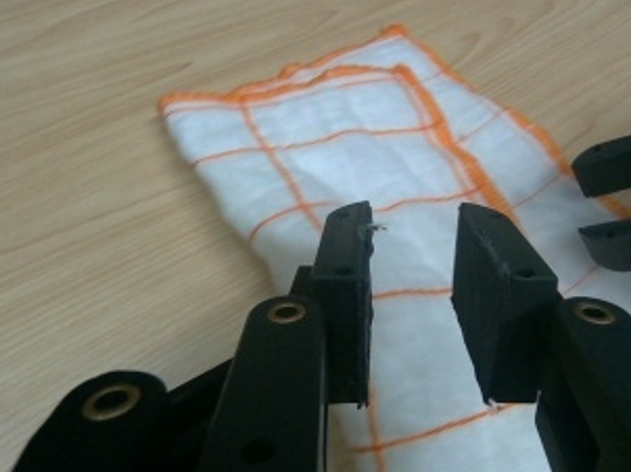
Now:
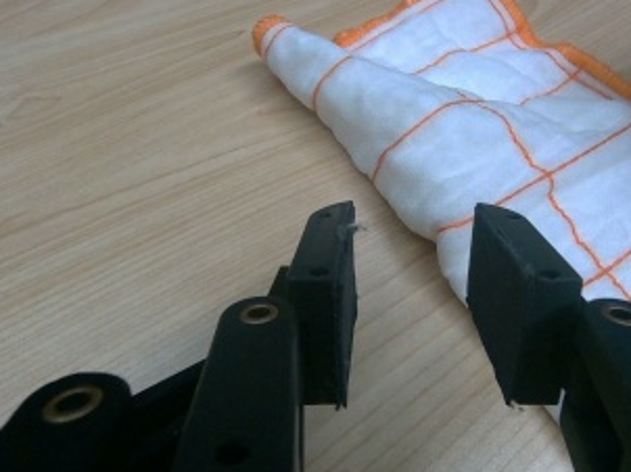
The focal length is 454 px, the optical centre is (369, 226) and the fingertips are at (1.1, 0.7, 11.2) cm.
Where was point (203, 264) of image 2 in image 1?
[141, 306]
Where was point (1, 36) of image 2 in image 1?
out of view
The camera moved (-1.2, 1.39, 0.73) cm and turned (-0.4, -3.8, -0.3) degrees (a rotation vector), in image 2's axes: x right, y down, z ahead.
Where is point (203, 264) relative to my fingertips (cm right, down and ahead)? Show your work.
Same point in image 1: (141, 306)
Lens distortion: small
With the camera's turn undone = (141, 306) rotated by (0.4, 3.8, 0.3) degrees = (177, 299)
Shift in y = 299 − 264 = 35 px
Pixels from centre = 299 − 226 = 73 px
Depth = (focal length × move down − pixels from centre × move ahead) / shift = (454 × 1.39 − 73 × 0.73) / 35 = (631.06 − 53.29) / 35 = 577.77 / 35 = 16.5 cm
Right of the camera = (x − centre x) × depth / focal length = (203 − 369) × 16.5 / 454 = -6.0 cm
Down from the camera = (y − centre y) × depth / focal length = (264 − 226) × 16.5 / 454 = 1.4 cm
Offset = (right, down, depth) − fingertips = (-6.0, 1.4, 16.5) − (1.1, 0.7, 11.2) = (-7.1, 0.7, 5.3) cm
Between the fingers? no
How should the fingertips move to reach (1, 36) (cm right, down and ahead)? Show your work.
Same point in image 1: out of view, so can't triangulate
Depth by eye ≈ 21.5 cm
Right of the camera ≈ -17.7 cm
Down from the camera ≈ -9.1 cm
Offset = (right, down, depth) − fingertips = (-17.7, -9.1, 21.5) − (1.1, 0.7, 11.2) = (-18.8, -9.8, 10.3) cm
Between the fingers? no
